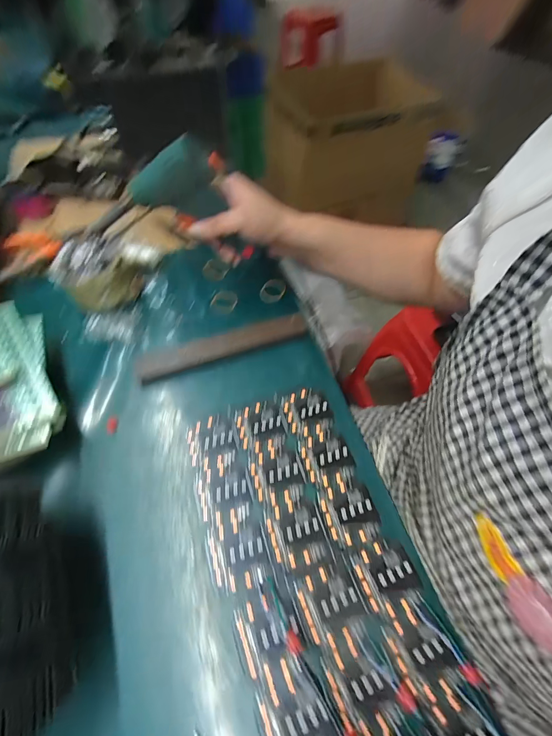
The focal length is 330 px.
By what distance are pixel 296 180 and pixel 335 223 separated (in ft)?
2.906

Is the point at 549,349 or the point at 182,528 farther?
the point at 182,528

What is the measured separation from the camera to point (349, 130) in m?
1.135

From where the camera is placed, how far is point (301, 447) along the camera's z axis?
34.5 centimetres

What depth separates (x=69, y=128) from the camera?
25.97 inches

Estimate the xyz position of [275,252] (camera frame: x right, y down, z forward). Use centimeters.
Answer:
(-0.1, -14.0, 40.3)

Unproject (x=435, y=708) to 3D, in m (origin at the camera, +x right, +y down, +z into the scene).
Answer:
(0.117, 0.251, 0.245)

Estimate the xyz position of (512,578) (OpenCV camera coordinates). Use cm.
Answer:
(14.3, 12.7, 20.1)

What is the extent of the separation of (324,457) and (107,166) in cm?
57.6

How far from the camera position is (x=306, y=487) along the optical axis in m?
0.326

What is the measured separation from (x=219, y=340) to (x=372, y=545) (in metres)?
0.267

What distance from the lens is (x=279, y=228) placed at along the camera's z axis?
0.367m

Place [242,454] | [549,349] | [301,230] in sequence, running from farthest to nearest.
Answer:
[301,230] > [242,454] > [549,349]

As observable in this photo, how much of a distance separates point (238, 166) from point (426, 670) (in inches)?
48.99

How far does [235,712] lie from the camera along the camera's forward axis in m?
0.246

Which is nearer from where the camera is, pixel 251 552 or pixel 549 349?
pixel 549 349

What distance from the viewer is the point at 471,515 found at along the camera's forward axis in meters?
0.229

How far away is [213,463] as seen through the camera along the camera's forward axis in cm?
34.0

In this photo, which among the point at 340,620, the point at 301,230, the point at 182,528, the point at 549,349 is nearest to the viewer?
the point at 549,349

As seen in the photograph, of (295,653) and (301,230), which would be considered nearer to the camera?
(295,653)

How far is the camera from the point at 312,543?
301 mm

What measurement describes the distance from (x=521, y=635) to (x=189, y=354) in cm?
35.9

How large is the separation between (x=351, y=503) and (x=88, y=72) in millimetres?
696
